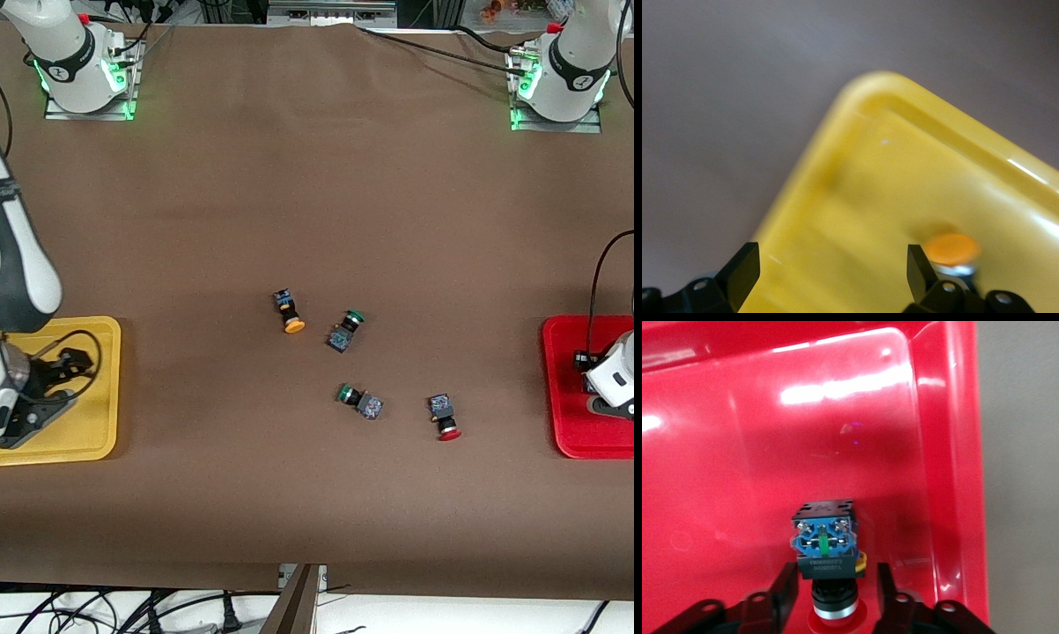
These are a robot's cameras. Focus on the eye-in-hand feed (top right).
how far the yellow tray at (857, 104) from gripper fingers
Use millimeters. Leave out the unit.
103

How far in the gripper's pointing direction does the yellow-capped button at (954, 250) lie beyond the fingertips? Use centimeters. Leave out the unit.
2.2

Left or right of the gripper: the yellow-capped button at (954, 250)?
right

